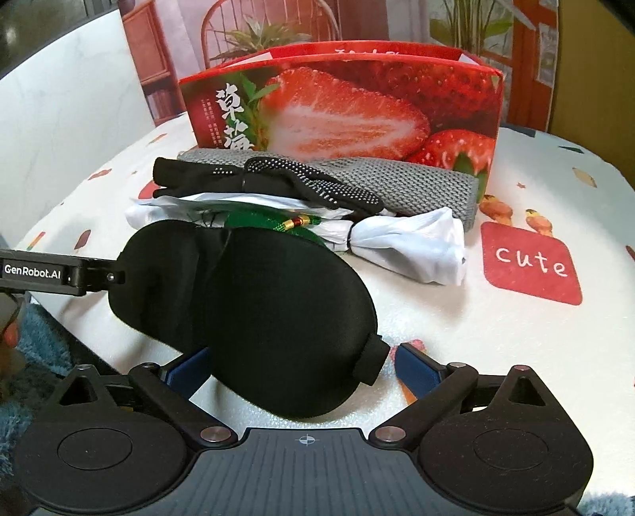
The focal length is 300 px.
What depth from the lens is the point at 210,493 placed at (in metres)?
0.039

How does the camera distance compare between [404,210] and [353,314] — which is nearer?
[353,314]

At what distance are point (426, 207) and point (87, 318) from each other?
30.5 cm

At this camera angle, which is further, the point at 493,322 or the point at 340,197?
the point at 340,197

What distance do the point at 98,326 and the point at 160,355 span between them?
81 mm

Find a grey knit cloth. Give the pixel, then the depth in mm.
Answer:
[397,186], 217 mm

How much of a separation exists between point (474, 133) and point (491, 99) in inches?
1.41

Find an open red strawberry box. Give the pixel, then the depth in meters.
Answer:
[357,106], 0.220 meters

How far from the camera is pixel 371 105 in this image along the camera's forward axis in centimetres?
21.5

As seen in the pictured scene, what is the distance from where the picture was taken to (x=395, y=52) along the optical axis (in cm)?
32.8

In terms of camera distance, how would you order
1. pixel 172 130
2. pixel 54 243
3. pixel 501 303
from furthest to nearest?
1. pixel 172 130
2. pixel 54 243
3. pixel 501 303

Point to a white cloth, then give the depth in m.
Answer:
[412,242], 0.182 m

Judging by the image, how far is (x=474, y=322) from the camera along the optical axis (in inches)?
6.60

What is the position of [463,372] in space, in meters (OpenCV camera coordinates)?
(0.051, 0.031, 0.082)

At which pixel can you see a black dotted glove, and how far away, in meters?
(293, 178), 0.218 meters

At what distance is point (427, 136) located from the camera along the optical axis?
218mm

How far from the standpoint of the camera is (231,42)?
608mm

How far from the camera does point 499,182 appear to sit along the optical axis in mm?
271

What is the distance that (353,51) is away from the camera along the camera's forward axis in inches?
13.68

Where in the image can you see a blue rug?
[35,349]

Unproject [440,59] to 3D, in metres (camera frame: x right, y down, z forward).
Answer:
(0.103, -0.167, 0.164)

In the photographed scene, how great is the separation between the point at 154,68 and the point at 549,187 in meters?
1.113
